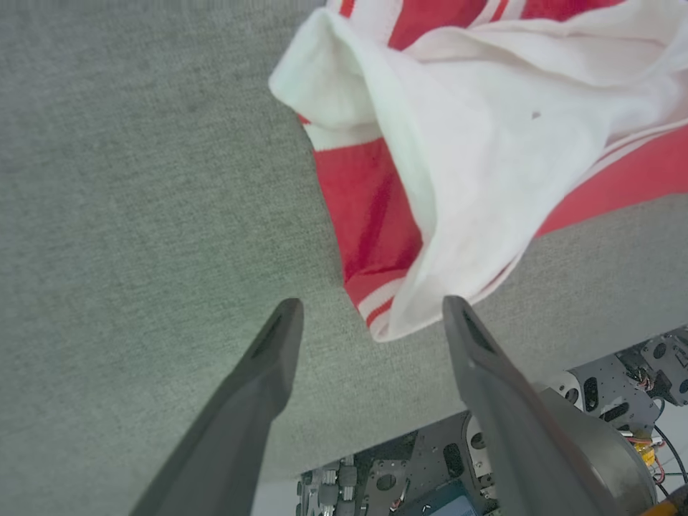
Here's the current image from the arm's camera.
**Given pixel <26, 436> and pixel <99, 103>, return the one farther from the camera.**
pixel <26, 436>

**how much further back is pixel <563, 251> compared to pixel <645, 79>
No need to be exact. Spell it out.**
four centimetres

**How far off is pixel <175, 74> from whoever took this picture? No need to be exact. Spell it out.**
eleven centimetres

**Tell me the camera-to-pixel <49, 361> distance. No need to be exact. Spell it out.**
fifteen centimetres

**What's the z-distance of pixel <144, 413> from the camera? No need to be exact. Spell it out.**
sixteen centimetres

